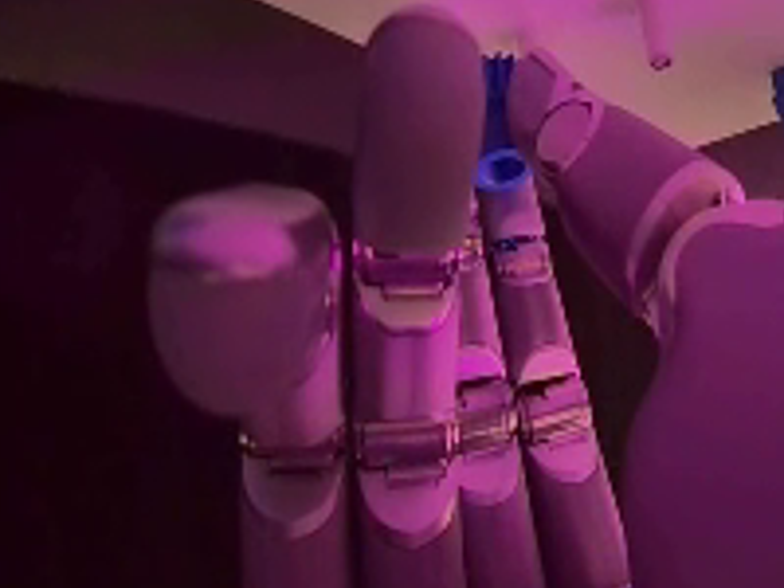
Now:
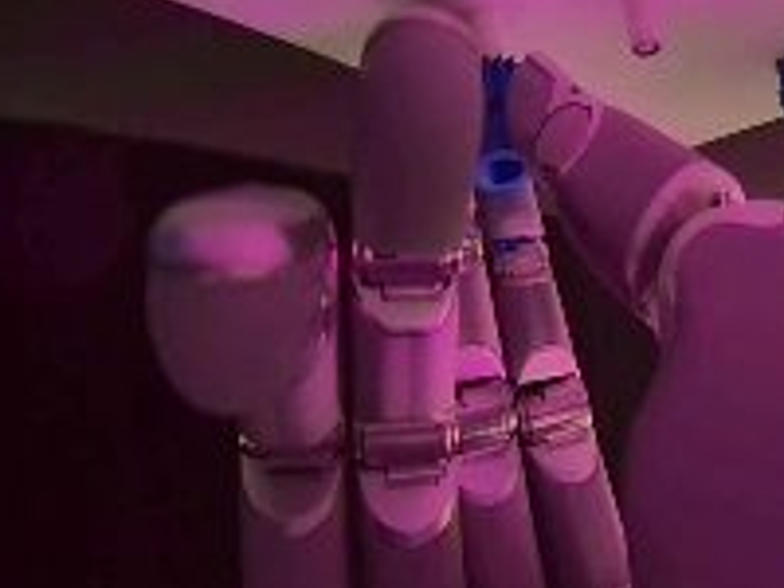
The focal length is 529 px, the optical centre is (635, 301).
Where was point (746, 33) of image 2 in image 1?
[742, 48]
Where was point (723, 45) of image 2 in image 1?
[723, 58]
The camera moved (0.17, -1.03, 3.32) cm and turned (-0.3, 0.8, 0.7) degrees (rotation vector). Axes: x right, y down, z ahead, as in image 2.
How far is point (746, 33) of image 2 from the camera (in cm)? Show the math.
Match in image 1: (742, 48)
Lens distortion: too large to triangulate
Depth by eye ≈ 17.1 cm
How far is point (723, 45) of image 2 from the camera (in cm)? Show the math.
Match in image 1: (723, 58)
Lens distortion: too large to triangulate
Depth by eye ≈ 17.6 cm
